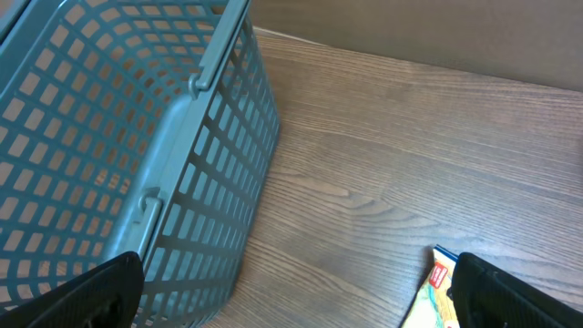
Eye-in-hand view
Guess how far pixel (x=393, y=202) is from the lens. (Unit: m) No need to be exact.
0.43 meters
Guess how far pixel (x=97, y=203) is from the lens. (Unit: m) No need to be exact.
0.45 meters
Of pixel (x=223, y=175) and pixel (x=260, y=85), which one is farther from the camera?
pixel (x=260, y=85)
What is the distance between pixel (x=393, y=202) and pixel (x=253, y=92), measured point to point (m)? No need to be exact.
0.25 meters
Distance between pixel (x=257, y=308) and pixel (x=223, y=175) please
(Unit: m) No need to be exact.
0.22 meters
Which of pixel (x=95, y=77) and pixel (x=253, y=92) is at the front, depth-wise?
pixel (x=253, y=92)
